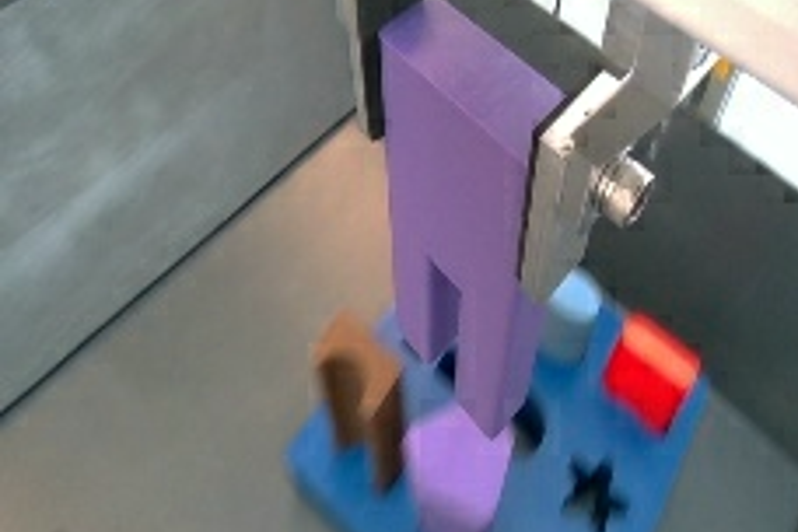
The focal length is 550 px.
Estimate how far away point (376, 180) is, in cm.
56.9
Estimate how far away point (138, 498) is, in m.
0.42
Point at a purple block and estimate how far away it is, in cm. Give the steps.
Pixel: (456, 474)
Edge pixels: (408, 472), (498, 502)
Size in the image = √((498 - 408)² + (502 - 472)²) = 95 px
Actual size ≈ 4.7 cm
Depth = focal length · actual size / size in the image = 550 · 4.7 / 95 = 27.2 cm
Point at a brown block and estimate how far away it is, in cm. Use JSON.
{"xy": [358, 379], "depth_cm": 32.9}
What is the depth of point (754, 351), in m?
0.43
